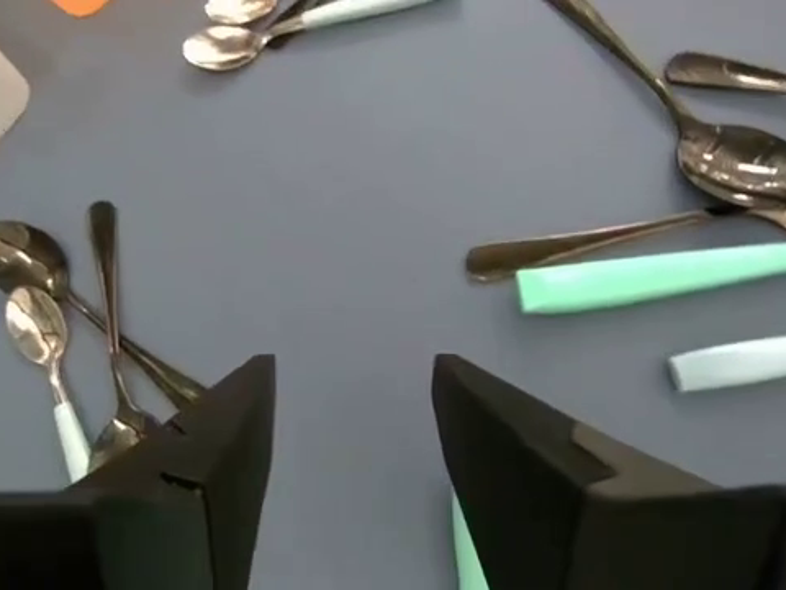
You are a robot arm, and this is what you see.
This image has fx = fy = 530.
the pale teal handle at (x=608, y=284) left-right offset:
Right: 0.107 meters
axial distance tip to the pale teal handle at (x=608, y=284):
0.107 meters
